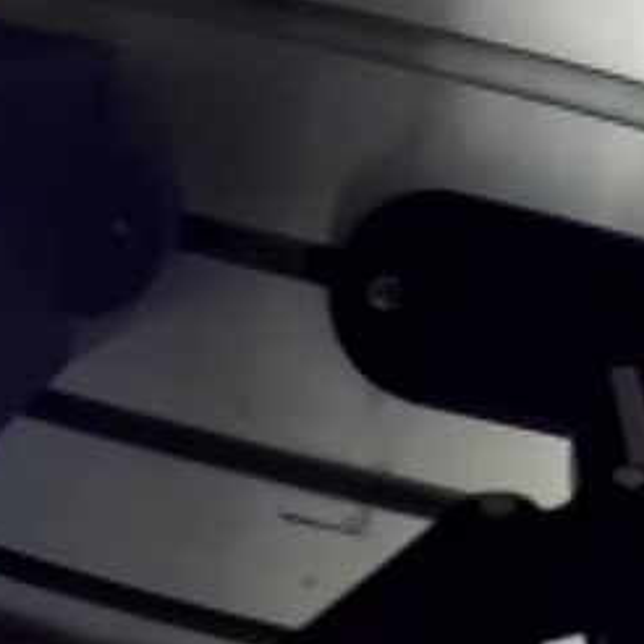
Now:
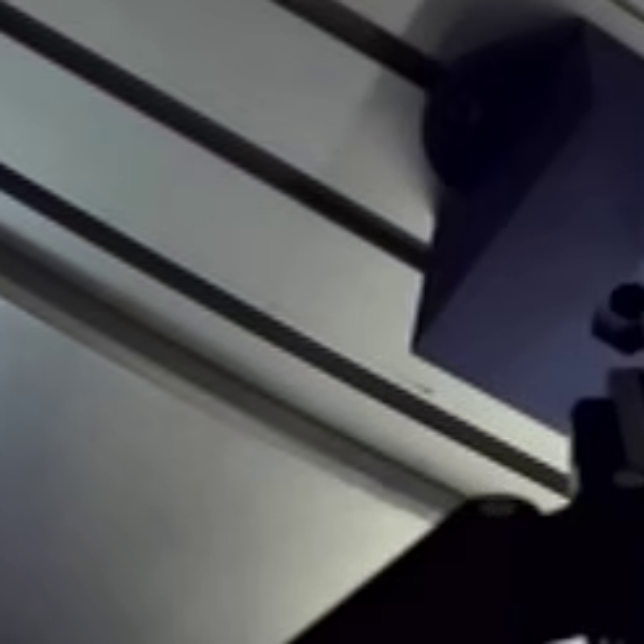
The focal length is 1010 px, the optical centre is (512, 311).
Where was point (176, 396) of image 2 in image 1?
out of view
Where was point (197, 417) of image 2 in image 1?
out of view
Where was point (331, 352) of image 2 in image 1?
out of view
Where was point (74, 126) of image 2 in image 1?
out of view
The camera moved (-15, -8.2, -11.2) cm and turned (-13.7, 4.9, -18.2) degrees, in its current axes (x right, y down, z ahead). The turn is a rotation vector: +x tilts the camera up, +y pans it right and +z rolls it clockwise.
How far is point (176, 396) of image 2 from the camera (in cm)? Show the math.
Same point in image 1: out of view, so can't triangulate
Depth by eye ≈ 31.5 cm
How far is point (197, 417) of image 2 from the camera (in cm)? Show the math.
Same point in image 1: out of view, so can't triangulate
Depth by eye ≈ 31.9 cm
